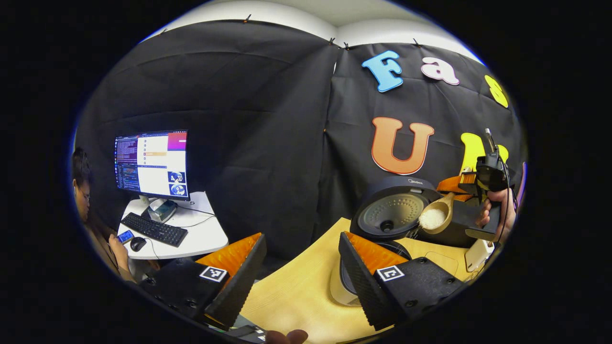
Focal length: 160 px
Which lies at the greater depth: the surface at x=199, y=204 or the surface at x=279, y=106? the surface at x=279, y=106
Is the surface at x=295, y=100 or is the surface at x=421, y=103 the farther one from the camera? the surface at x=295, y=100
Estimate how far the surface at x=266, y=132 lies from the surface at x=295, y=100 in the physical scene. roughly 26.1 cm
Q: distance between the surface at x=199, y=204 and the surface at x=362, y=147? roughly 91.0 cm
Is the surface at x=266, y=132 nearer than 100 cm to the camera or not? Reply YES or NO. YES
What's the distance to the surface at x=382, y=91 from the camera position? roughly 63.4 cm
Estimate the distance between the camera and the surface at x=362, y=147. roughly 73.9 cm
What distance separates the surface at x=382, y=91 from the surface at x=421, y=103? roughly 23.4 cm
